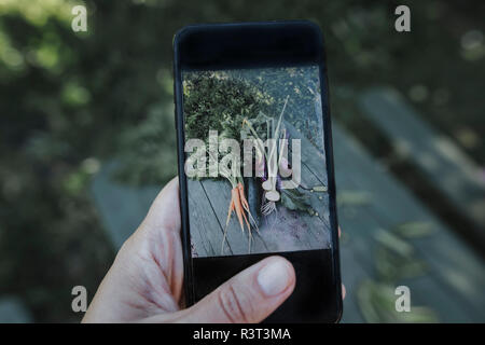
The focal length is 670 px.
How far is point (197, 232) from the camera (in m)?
0.30
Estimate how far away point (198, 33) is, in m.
0.30
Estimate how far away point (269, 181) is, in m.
0.30
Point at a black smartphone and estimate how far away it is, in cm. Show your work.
Pixel: (258, 161)
Edge pixels: (238, 25), (279, 320)
Size in pixels = sqrt((279 - 238)^2 + (320 - 25)^2) = 298 px
True size ≈ 13.6 cm
Depth = focal length * true size / size in pixels = 670 * 13.6 / 298 = 30.6 cm
